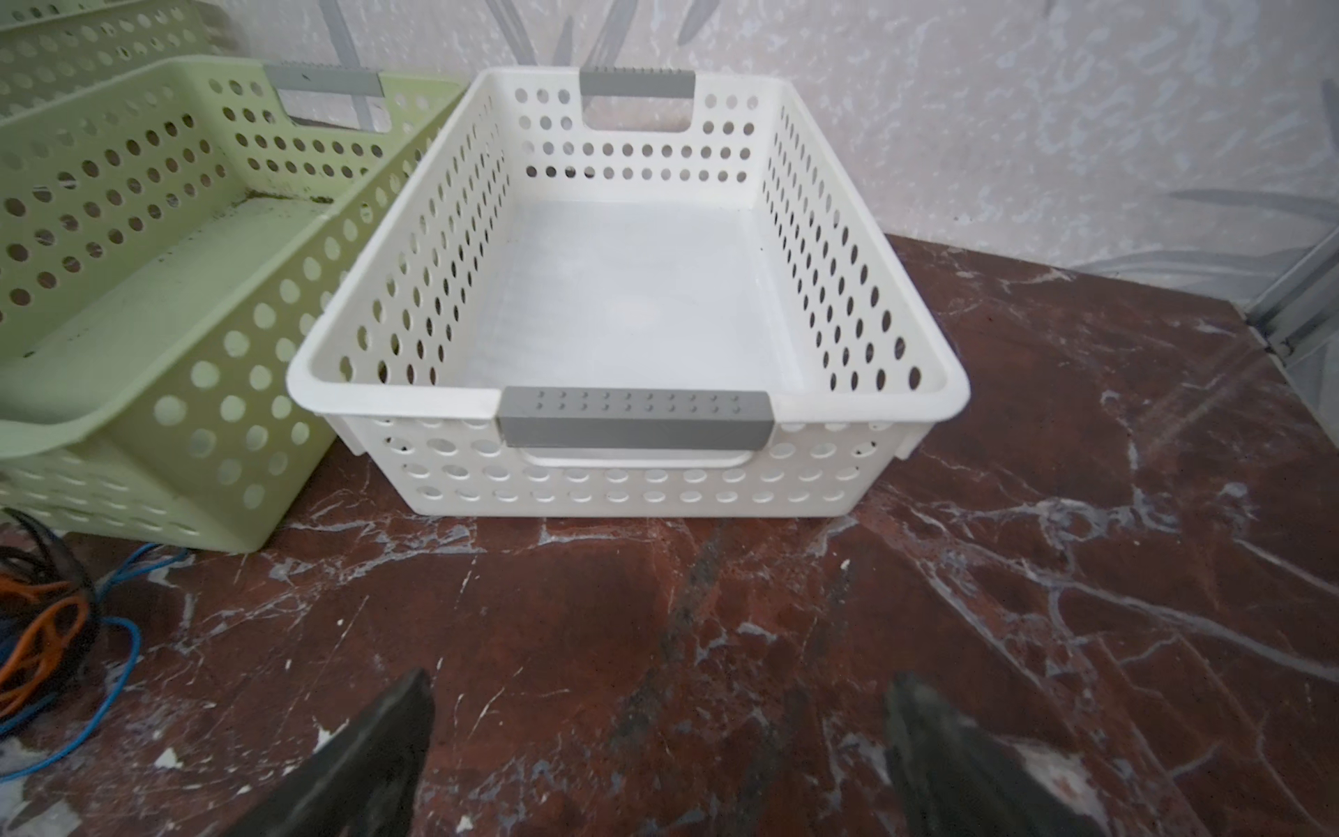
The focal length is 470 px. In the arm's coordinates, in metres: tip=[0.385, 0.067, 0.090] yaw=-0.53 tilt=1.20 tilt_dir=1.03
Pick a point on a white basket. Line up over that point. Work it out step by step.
White basket: at (623, 304)
Where the gripper would land: (640, 763)
Gap right in the picture ≈ -0.013 m
Gap up in the picture ≈ 0.224 m
Picture right, in the arm's axes = (cos(yaw), sin(yaw)) = (cos(-0.53), sin(-0.53)) = (0.863, -0.506)
Picture up, in the arm's axes = (-sin(yaw), cos(yaw)) = (0.506, 0.863)
Move = gap right × picture right + gap up × picture up = -0.013 × (0.863, -0.506) + 0.224 × (0.506, 0.863) = (0.102, 0.200) m
Goal = tip + move = (0.385, 0.067) + (0.102, 0.200) = (0.487, 0.267) m
Length of the move = √(0.102² + 0.200²) = 0.225 m
Lined up already (within 0.02 m)? 0.225 ≥ 0.02, so no
